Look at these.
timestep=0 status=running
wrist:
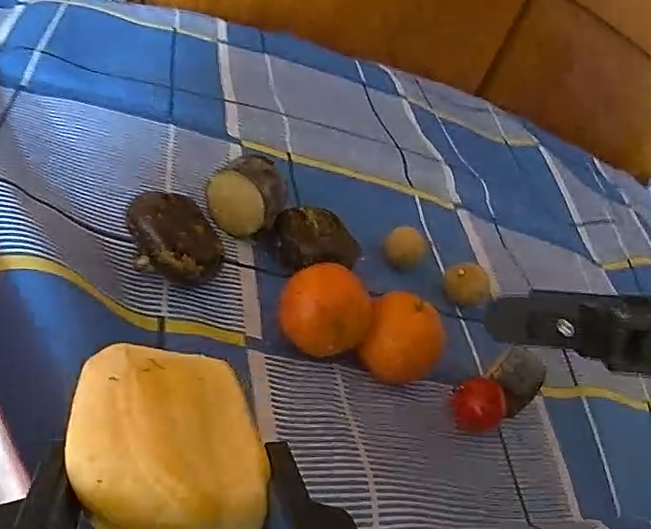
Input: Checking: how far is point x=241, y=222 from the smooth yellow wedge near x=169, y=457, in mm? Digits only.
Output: 197
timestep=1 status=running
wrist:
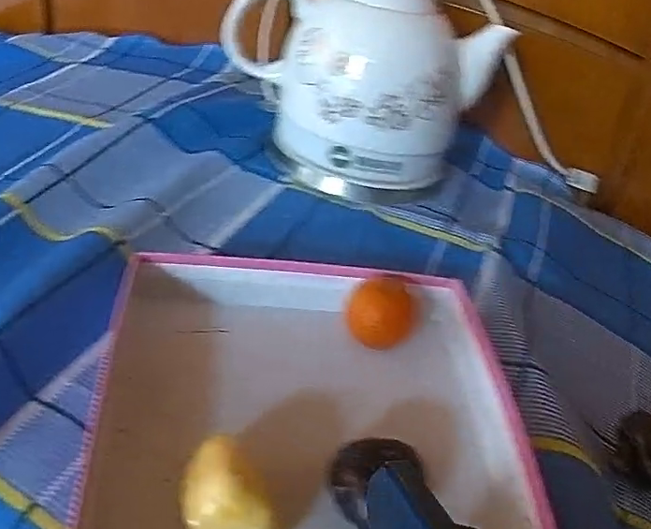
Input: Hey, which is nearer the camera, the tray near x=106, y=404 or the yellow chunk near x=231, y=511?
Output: yellow chunk
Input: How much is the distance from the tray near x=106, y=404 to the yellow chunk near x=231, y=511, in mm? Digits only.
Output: 75
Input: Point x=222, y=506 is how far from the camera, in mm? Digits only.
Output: 193
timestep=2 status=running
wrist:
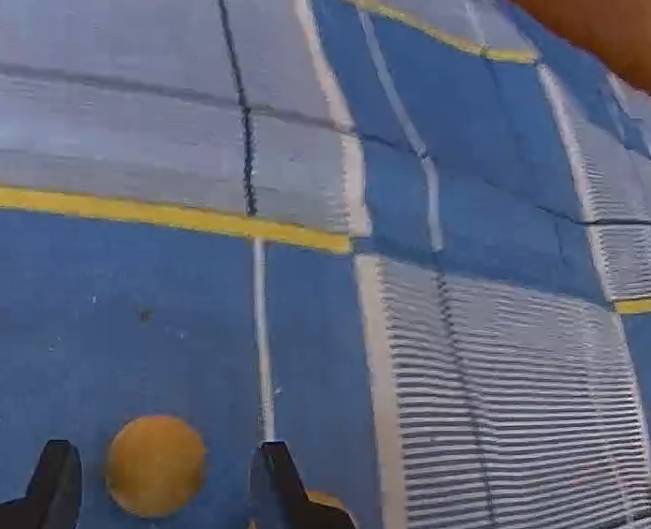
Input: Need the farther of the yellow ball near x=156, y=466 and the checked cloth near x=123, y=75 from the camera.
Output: checked cloth
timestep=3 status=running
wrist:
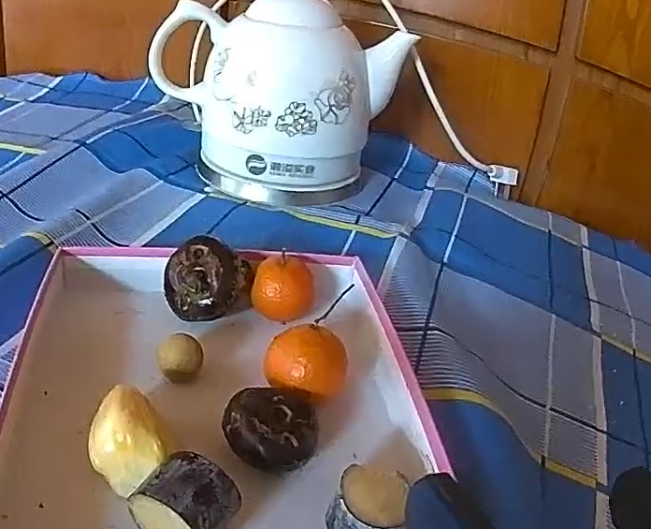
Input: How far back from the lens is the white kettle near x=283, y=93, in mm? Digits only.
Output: 440
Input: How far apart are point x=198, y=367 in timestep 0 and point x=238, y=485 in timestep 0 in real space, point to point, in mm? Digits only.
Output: 28
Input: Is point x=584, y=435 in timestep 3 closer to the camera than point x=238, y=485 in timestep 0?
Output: no
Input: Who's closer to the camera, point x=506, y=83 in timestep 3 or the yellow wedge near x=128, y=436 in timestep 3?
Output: yellow wedge near x=128, y=436 in timestep 3
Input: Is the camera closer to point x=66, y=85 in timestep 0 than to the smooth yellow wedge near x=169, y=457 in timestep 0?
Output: no
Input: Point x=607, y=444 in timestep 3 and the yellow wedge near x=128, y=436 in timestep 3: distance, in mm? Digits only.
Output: 276
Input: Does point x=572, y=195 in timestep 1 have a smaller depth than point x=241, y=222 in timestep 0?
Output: no
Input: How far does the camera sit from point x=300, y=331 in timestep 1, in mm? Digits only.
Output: 318
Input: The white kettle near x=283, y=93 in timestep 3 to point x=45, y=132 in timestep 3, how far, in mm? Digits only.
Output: 297
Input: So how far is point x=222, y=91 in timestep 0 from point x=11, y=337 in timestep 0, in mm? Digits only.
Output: 265
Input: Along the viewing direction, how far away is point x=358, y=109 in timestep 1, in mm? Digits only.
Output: 418
